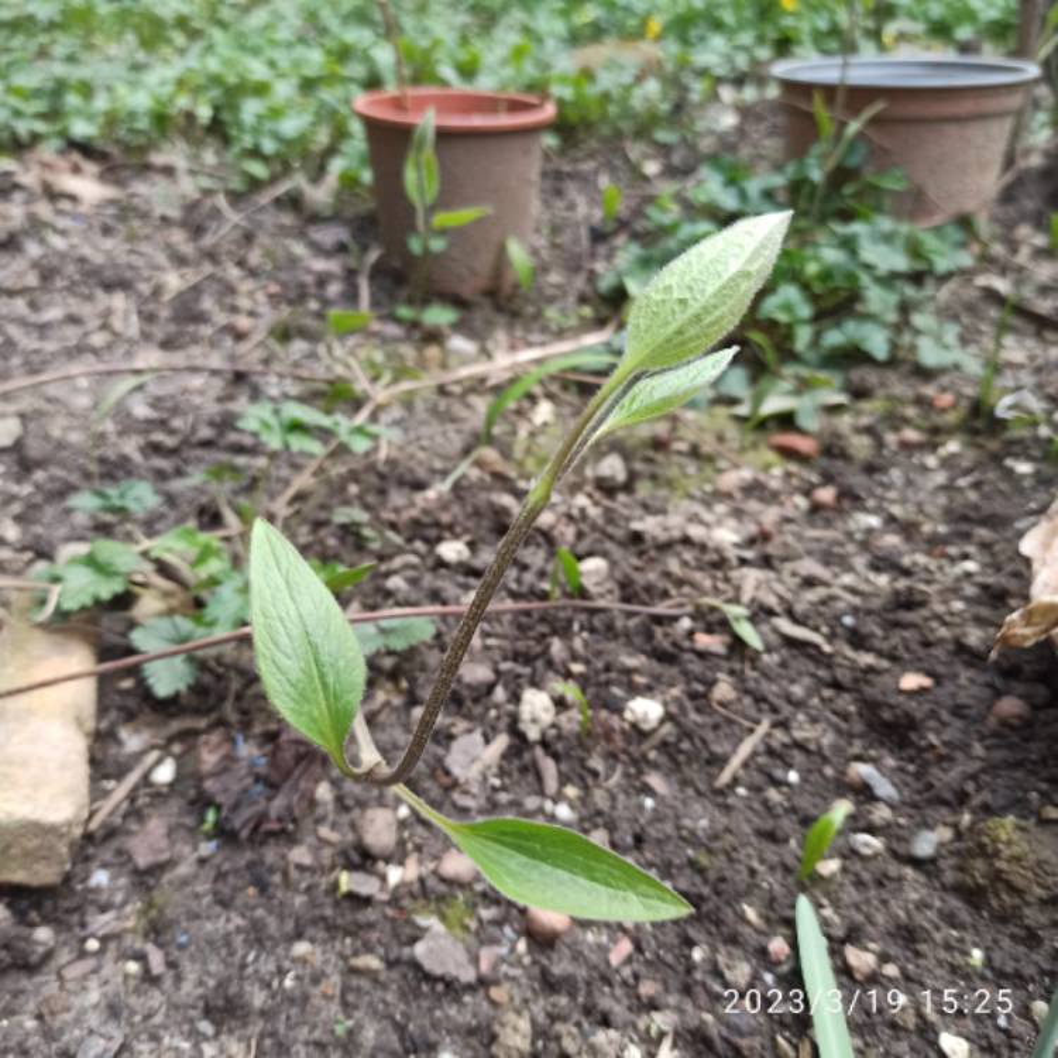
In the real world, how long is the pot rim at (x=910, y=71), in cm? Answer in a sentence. Along its longest axis, the pot rim at (x=910, y=71) measures 21.2 centimeters.
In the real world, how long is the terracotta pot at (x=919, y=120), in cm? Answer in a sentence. Along its longest axis, the terracotta pot at (x=919, y=120) measures 17.6 centimeters.
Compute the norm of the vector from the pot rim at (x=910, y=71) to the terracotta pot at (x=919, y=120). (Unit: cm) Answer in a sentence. The distance separating the pot rim at (x=910, y=71) and the terracotta pot at (x=919, y=120) is roughly 17.4 centimeters.
